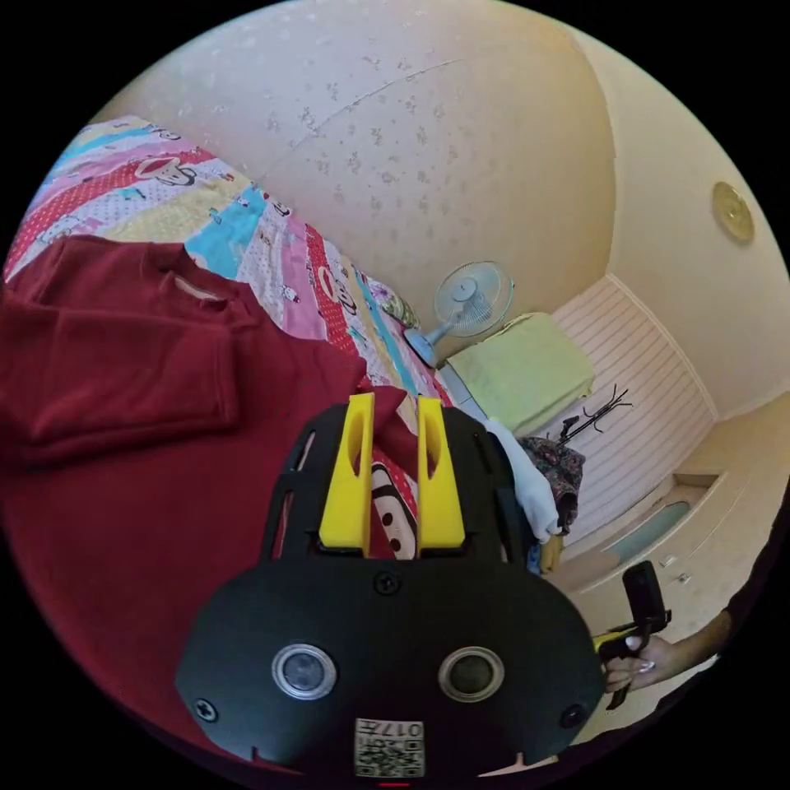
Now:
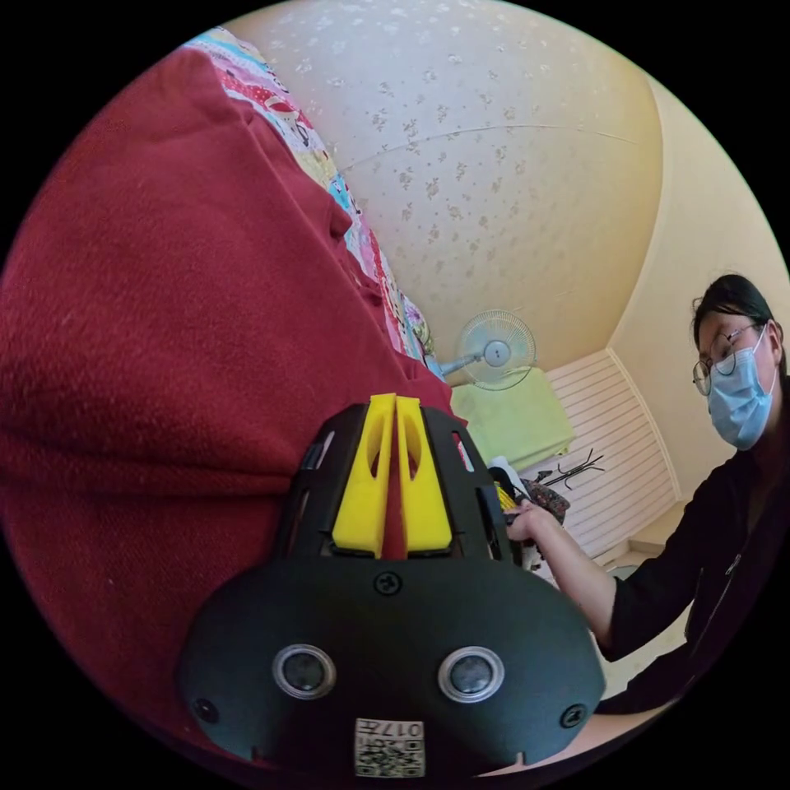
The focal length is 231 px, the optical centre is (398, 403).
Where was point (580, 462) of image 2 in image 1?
[606, 400]
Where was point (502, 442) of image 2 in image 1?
[518, 398]
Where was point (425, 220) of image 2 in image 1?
[361, 196]
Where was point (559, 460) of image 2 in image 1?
[584, 403]
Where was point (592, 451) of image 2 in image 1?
[617, 386]
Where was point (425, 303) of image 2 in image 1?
[394, 277]
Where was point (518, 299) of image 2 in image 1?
[493, 244]
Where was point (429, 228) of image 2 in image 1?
[368, 202]
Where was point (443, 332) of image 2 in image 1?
[420, 300]
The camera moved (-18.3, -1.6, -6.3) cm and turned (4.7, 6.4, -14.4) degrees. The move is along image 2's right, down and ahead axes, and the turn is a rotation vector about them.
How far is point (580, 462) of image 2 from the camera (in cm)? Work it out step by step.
Match in image 1: (606, 400)
Lens distortion: too large to triangulate
Depth ≈ 221.4 cm
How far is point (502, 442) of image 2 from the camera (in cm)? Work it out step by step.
Match in image 1: (518, 398)
Lens distortion: too large to triangulate
Depth ≈ 222.6 cm
